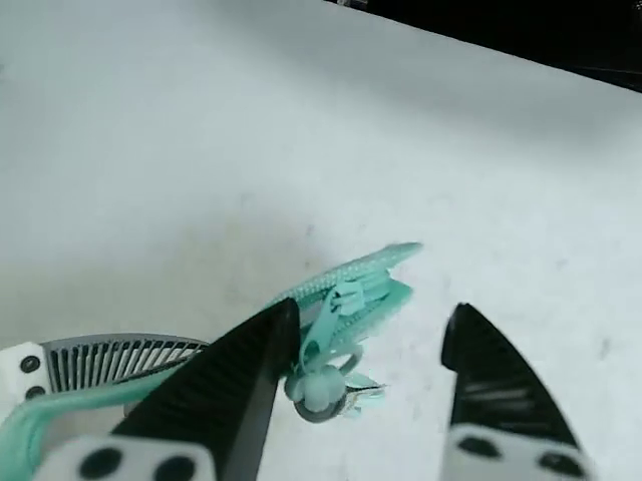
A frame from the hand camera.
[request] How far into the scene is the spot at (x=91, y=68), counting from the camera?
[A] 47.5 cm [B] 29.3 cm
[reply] A
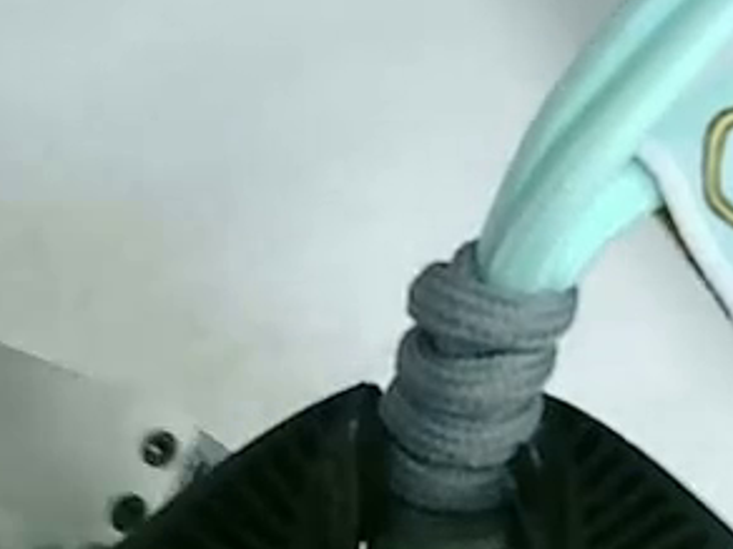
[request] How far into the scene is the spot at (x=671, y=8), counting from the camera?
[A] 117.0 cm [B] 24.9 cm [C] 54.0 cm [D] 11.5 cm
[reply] D
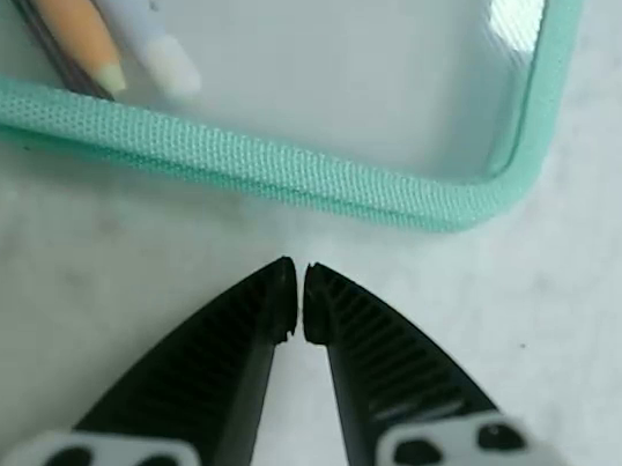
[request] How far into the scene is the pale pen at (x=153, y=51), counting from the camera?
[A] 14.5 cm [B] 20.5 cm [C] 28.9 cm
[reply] A
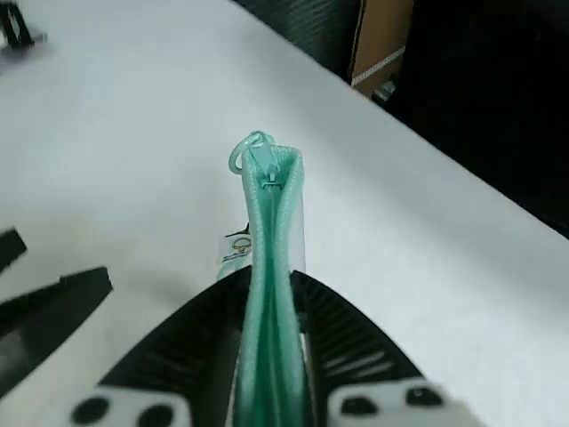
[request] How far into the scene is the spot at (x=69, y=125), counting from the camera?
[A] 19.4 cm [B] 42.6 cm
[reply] B
